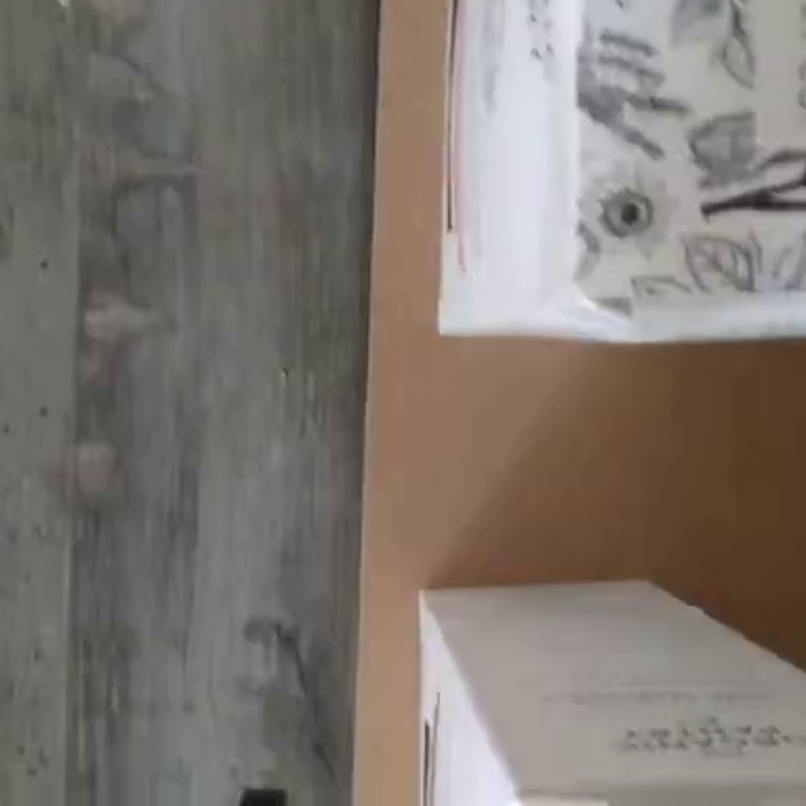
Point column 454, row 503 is 7.2 cm above the floor.
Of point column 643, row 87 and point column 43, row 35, point column 43, row 35 is lower.
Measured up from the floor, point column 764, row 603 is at 7.9 cm.
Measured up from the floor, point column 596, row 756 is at 24.1 cm.
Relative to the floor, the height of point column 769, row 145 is 25.9 cm.
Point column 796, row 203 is 26.0 cm above the floor.
